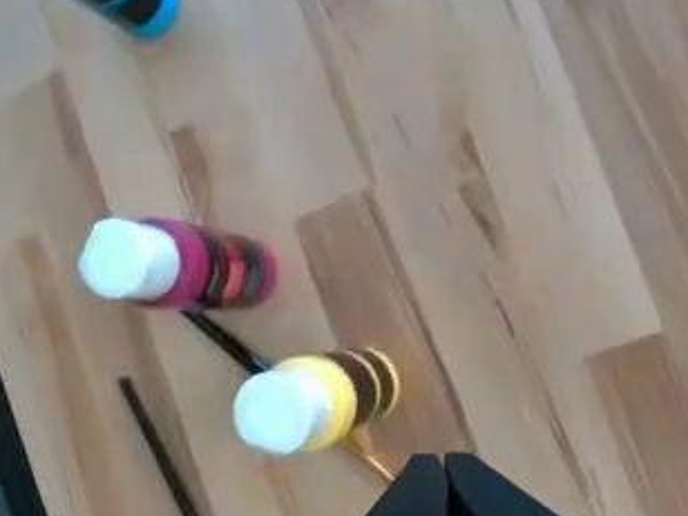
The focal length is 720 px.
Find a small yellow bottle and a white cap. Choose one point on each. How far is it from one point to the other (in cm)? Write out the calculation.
Small yellow bottle: pixel (313, 398), depth ≈ 23.2 cm
White cap: pixel (130, 262), depth ≈ 24.1 cm
Offset across the image ≈ 7.7 cm
Depth offset = 24.1 − 23.2 = 0.9 cm
Total distance = √(offset across the image² + depth offset²) = √(7.7² + 0.9²) = 7.8 cm
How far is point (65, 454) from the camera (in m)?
0.372
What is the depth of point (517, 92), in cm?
29.9
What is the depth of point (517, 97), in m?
0.300
